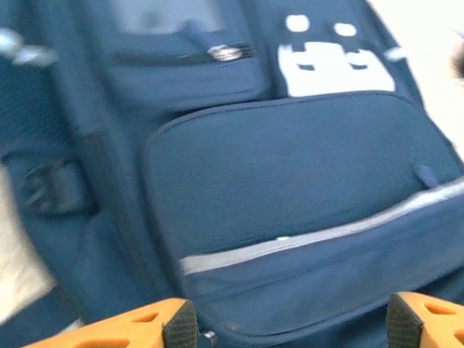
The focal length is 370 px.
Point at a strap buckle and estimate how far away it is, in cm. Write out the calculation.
Location: (57, 190)
Opposite edges: (54, 161), (61, 214)
Span in pixels = sqrt((61 - 54)**2 + (214 - 161)**2) = 53 px
Physical span ~ 3.3 cm
Distance = focal length * physical span / span in pixels = 370 * 3.3 / 53 = 23.0 cm
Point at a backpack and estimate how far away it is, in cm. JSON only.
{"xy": [216, 135], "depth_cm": 24.2}
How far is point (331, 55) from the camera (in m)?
0.325
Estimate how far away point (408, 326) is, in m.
0.080
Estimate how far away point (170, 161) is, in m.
0.224
